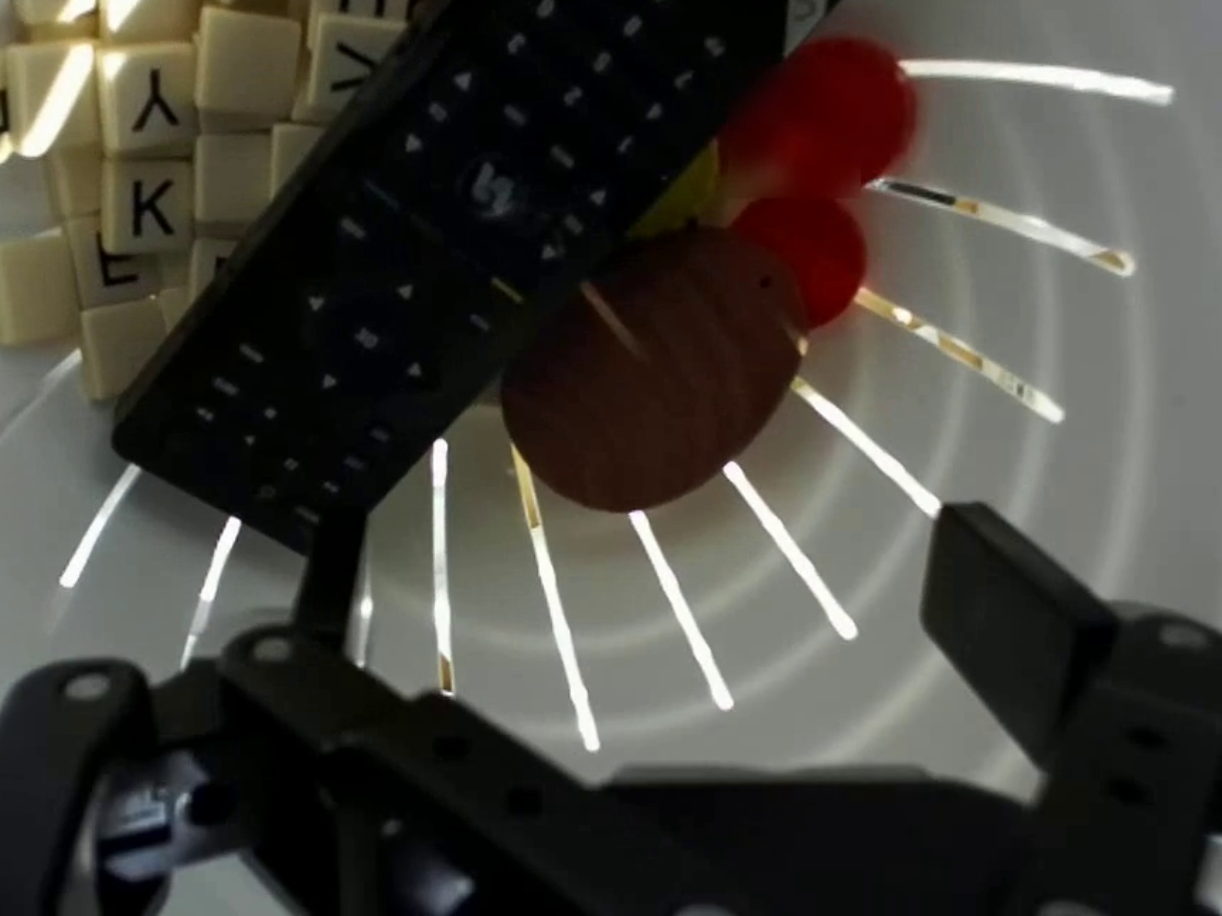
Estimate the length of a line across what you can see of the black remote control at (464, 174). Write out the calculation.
True size ≈ 5.4 cm
Edges: (364, 87), (582, 276)
Size in pixels = √((582 − 364)² + (276 − 87)²) = 289 px
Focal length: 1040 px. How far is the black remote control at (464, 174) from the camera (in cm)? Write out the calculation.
Distance = focal length × true size ÷ size in pixels = 1040 × 5.4 ÷ 289 = 19.4 cm
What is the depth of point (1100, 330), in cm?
18.5
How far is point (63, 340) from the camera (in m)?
0.206
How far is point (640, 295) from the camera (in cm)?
21.6
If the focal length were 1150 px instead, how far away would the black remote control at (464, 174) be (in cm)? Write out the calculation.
Distance = focal length × true size ÷ size in pixels = 1150 × 5.4 ÷ 289 = 21.5 cm
